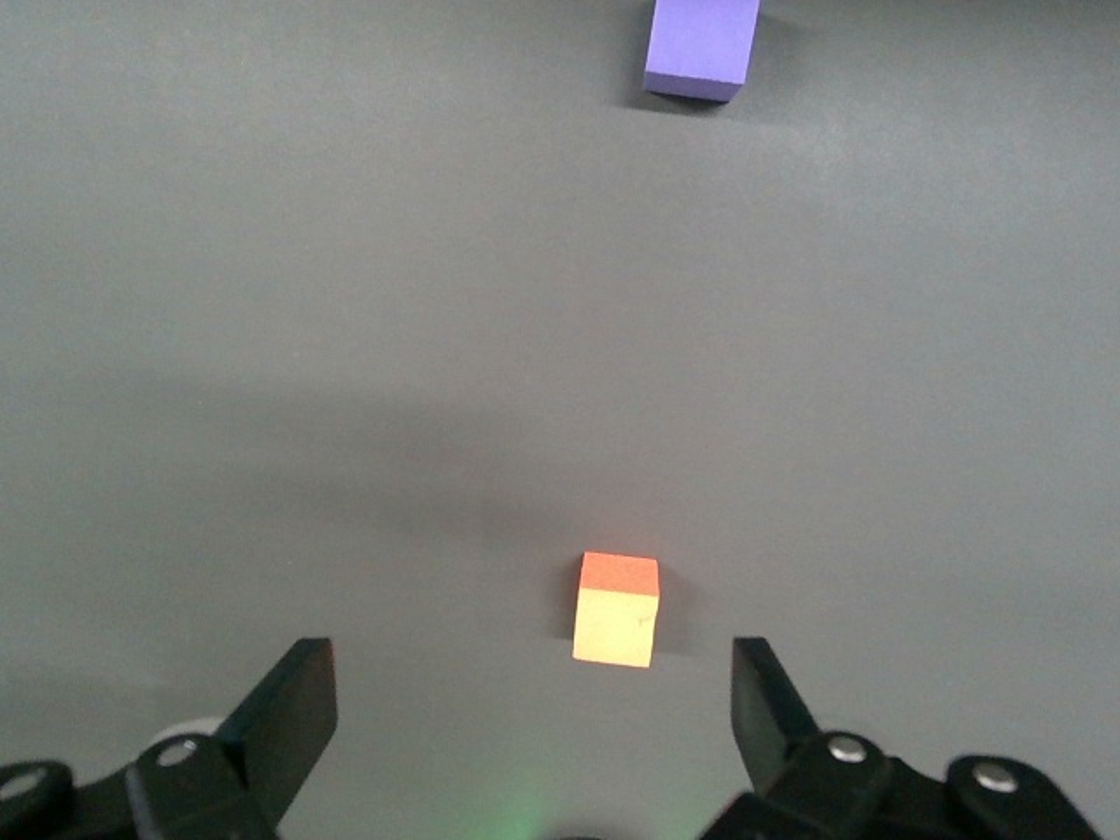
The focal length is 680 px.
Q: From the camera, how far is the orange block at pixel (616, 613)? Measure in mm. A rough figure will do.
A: 507
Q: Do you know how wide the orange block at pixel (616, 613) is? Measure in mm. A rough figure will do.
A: 60
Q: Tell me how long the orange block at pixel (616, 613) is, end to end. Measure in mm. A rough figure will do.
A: 84
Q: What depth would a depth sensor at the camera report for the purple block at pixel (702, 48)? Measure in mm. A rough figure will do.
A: 411
